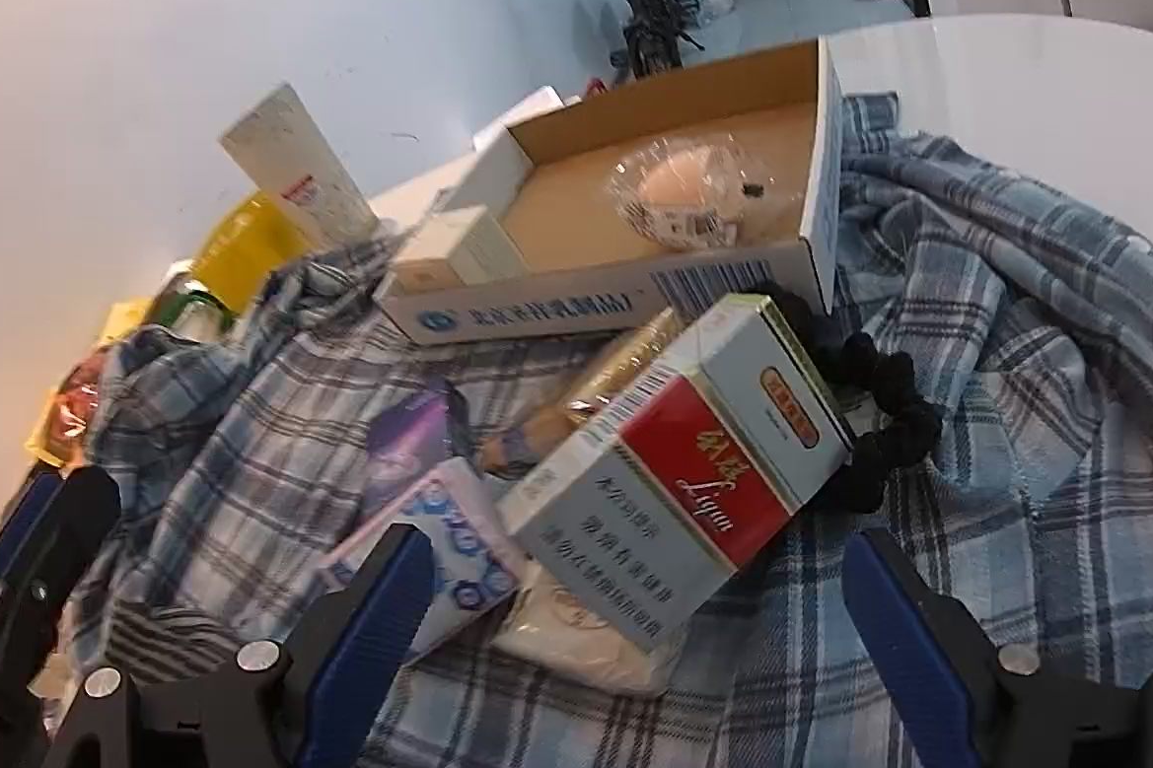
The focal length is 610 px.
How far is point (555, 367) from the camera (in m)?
0.29
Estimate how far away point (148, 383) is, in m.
0.33
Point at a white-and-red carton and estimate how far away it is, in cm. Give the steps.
Location: (664, 496)
Opposite edges: (565, 586), (809, 362)
Apparent size = √((809 - 565)² + (586 - 362)²) = 331 px
True size ≈ 8.7 cm
Depth = focal length × true size / apparent size = 610 × 8.7 / 331 = 16.0 cm
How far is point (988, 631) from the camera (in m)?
0.14
